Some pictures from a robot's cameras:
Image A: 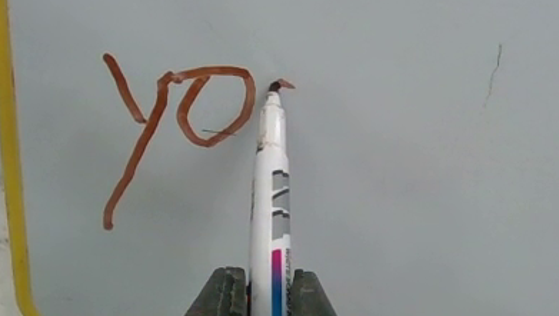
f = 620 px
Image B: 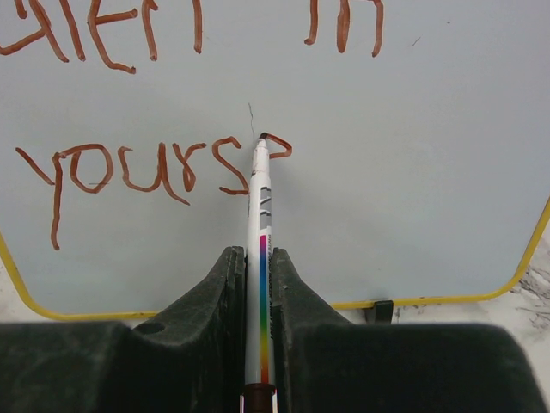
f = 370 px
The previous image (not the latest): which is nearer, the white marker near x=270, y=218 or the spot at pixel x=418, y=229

the white marker near x=270, y=218

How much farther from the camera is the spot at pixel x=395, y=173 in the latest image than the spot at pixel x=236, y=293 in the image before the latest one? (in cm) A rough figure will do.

9cm

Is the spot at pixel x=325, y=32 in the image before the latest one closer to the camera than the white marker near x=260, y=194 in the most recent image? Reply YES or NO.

NO

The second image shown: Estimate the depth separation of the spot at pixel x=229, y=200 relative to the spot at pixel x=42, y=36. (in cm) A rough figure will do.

around 5cm

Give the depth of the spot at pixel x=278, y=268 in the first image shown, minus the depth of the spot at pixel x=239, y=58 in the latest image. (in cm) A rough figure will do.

-3cm

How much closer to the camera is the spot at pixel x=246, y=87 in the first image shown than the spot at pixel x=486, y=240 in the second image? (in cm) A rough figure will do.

4cm

